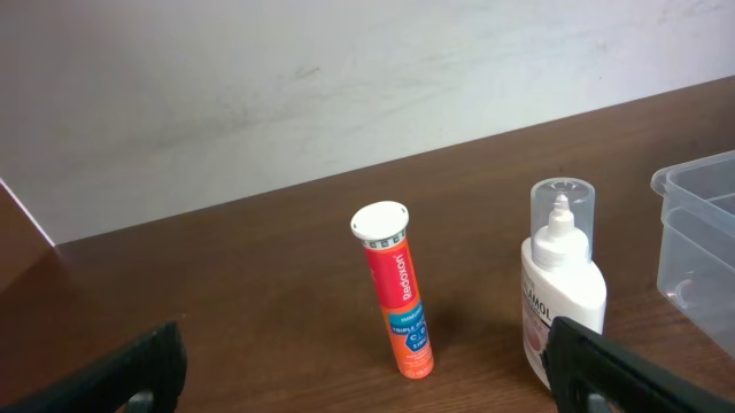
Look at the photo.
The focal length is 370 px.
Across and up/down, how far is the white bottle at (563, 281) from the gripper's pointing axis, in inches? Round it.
4 to the right, then 2 down
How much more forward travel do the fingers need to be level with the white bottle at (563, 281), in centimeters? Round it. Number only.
9
